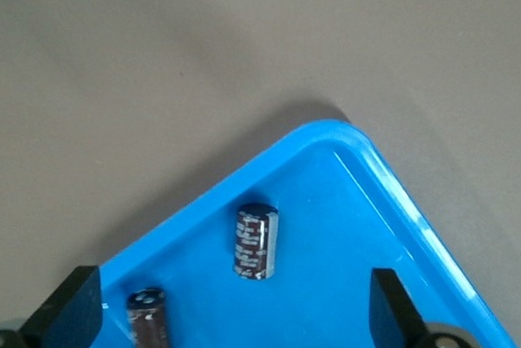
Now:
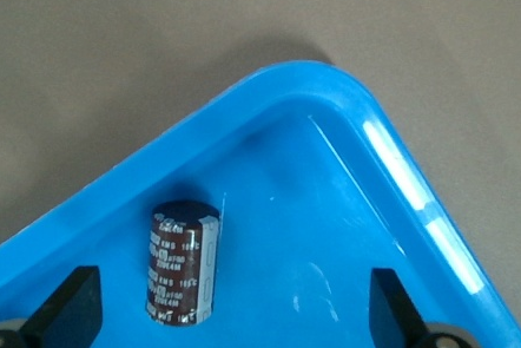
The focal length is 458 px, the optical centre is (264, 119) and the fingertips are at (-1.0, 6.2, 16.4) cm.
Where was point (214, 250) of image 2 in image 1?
[276, 233]
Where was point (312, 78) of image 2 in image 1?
[335, 133]
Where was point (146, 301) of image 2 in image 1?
[233, 265]
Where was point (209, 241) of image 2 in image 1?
[273, 227]
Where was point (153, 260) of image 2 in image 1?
[239, 239]
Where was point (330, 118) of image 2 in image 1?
[347, 155]
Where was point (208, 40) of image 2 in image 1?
[267, 104]
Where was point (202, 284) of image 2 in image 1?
[269, 254]
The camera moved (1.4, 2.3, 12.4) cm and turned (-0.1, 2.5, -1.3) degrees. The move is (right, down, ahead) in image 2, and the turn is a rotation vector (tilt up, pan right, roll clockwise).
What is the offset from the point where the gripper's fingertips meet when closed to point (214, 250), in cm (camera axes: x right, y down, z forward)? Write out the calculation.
In image 1: (276, 233)
Lens distortion: small
With the camera's turn undone = (276, 233) rotated by (0.1, -2.5, 1.3) degrees = (253, 232)
Disparity in x = 253 - 214 = 39 px
Pixels from centre = 253 - 264 = -11 px
Depth = (focal length × move right - pixels from centre × move ahead) / disparity = (458 × 1.4 - (-11) × 12.4) / 39 = (641.2 - (-136.4)) / 39 = 777.6 / 39 = 19.9 cm
Right of the camera = (x - centre x) × depth / focal length = (214 - 264) × 19.9 / 458 = -2.2 cm
Down from the camera = (y - centre y) × depth / focal length = (250 - 119) × 19.9 / 458 = 5.7 cm
Offset = (right, down, depth) - fingertips = (-2.2, 5.7, 19.9) - (-1.0, 6.2, 16.4) = (-1.2, -0.5, 3.5) cm
Between the fingers? no
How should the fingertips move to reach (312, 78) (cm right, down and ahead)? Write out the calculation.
In image 1: (335, 133)
Lens distortion: small
With the camera's turn undone = (335, 133) rotated by (0.1, -2.5, 1.3) degrees = (314, 133)
Disparity in y = 133 - 78 = 55 px
Pixels from centre = 133 - 119 = 14 px
Depth = (focal length × move down - pixels from centre × move ahead) / disparity = (458 × 2.3 - 14 × 12.4) / 55 = (1053.4 - 173.6) / 55 = 879.8 / 55 = 16.0 cm
Right of the camera = (x - centre x) × depth / focal length = (312 - 264) × 16.0 / 458 = 1.7 cm
Down from the camera = (y - centre y) × depth / focal length = (78 - 119) × 16.0 / 458 = -1.4 cm
Offset = (right, down, depth) - fingertips = (1.7, -1.4, 16.0) - (-1.0, 6.2, 16.4) = (2.7, -7.6, -0.4) cm
Between the fingers? no
